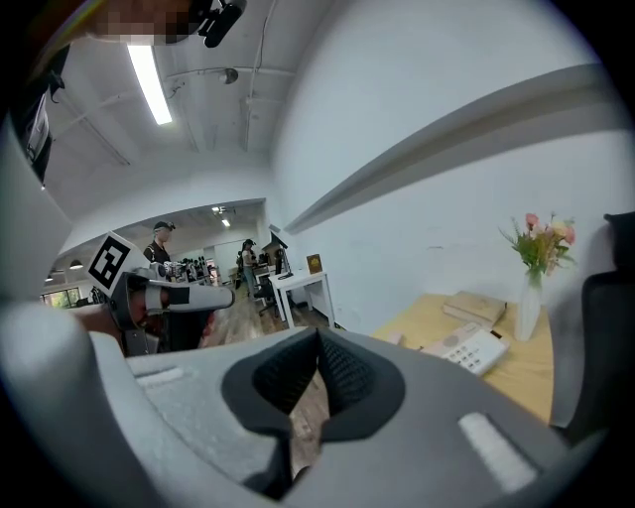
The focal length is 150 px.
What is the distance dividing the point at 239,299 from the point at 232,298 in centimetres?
444.0

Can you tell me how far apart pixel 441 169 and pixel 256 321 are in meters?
2.91

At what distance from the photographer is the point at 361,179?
36.48 inches

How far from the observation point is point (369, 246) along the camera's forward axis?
3.514 ft

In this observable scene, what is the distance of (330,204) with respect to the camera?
1383 mm

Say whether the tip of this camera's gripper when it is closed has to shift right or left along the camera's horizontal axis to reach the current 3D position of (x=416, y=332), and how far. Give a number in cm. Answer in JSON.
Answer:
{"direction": "right", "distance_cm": 37.2}

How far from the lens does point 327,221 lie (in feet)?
4.92

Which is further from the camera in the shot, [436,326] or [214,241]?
[214,241]

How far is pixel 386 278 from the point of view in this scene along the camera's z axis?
3.249 ft

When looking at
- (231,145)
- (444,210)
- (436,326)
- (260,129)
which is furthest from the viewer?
(231,145)

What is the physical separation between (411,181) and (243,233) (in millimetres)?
4839

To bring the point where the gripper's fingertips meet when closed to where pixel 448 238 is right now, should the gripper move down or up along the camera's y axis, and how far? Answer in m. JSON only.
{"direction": "up", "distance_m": 0.127}

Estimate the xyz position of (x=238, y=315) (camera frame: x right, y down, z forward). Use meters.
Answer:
(-1.660, 1.265, 2.766)

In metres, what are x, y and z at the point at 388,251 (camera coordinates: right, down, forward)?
(0.458, -0.017, 0.930)

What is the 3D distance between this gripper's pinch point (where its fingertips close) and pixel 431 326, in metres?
0.61

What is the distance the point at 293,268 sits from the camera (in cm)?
274.0

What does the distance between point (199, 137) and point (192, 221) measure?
308.6cm

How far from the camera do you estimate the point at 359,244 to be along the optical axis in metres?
1.16

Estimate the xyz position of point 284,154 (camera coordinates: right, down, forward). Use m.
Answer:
(-0.457, -1.331, 1.750)

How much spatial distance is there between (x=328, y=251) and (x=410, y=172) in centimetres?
109.7

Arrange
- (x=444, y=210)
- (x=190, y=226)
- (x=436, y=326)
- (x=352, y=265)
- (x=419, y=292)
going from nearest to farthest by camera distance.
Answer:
(x=436, y=326) < (x=444, y=210) < (x=419, y=292) < (x=352, y=265) < (x=190, y=226)

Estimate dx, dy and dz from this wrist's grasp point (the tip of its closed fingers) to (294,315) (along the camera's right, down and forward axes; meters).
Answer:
(-0.405, 0.973, 2.292)

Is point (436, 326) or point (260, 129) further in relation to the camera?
point (260, 129)

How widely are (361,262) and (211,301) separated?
3.733ft

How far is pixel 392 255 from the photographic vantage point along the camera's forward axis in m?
0.91

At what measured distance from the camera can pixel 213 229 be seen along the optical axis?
408.9cm

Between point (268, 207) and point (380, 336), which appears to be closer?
point (380, 336)
